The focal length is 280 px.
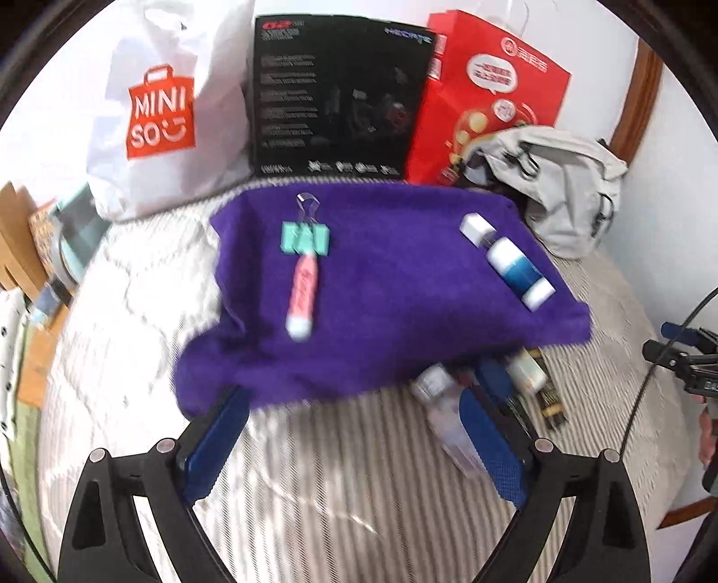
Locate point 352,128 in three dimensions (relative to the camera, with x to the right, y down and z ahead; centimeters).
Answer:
(-0.4, -23.3, 29.7)

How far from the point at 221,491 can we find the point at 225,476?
0.01m

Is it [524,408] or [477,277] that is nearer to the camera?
[524,408]

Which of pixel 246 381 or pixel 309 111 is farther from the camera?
pixel 309 111

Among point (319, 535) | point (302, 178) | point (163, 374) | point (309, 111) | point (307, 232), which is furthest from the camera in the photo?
point (302, 178)

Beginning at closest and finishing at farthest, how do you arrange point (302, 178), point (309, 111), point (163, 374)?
point (163, 374) < point (309, 111) < point (302, 178)

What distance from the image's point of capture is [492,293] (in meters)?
0.26

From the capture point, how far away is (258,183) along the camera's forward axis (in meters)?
0.33

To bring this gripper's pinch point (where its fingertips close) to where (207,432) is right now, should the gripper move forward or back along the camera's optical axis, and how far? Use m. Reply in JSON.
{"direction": "back", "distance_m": 0.057}

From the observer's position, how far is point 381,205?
0.976 ft

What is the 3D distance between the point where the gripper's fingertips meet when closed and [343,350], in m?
0.07

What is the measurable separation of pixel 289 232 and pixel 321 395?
0.15m

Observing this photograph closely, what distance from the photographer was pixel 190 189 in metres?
0.27

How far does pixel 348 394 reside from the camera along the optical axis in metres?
0.18

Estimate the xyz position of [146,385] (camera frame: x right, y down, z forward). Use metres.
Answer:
(-0.166, 0.059, 0.167)

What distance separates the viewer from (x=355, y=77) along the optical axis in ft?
0.78

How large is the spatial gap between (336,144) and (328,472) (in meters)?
0.36

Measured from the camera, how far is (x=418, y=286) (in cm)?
24.8

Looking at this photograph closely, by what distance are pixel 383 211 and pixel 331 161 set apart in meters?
0.11

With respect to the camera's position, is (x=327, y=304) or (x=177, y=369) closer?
(x=177, y=369)

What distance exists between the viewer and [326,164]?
13.21 inches

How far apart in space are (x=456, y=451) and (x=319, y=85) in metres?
0.38

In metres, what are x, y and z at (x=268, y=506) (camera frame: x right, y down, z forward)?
(-0.055, 0.124, 0.136)

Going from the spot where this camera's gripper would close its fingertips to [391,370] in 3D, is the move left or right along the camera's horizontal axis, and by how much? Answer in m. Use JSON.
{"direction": "right", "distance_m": 0.024}

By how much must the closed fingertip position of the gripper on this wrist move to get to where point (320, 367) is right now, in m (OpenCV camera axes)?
(-0.020, -0.002, 0.029)

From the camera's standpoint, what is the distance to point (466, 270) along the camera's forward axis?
10.63 inches

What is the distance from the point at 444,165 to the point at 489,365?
0.29 meters
